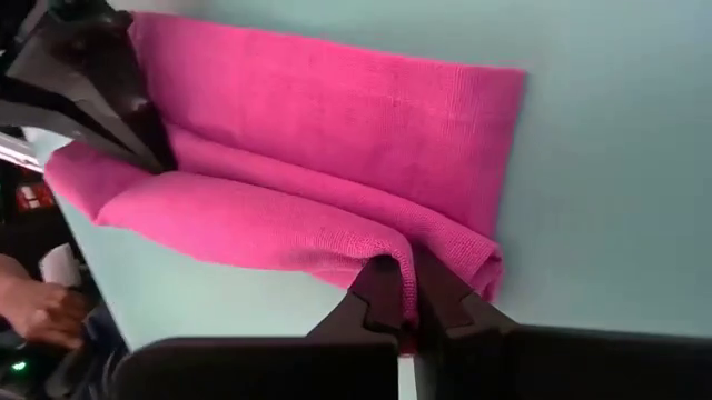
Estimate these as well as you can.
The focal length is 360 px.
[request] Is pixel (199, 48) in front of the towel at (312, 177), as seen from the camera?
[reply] No.
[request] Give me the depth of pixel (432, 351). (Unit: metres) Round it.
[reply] Approx. 0.07 metres.
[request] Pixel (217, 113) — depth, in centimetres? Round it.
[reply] Approx. 18 centimetres.
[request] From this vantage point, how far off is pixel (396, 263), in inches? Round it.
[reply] Approx. 4 inches.
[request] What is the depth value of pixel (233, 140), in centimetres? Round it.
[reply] Approx. 18 centimetres.
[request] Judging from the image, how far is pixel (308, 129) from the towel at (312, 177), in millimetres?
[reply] Approx. 22 millimetres.
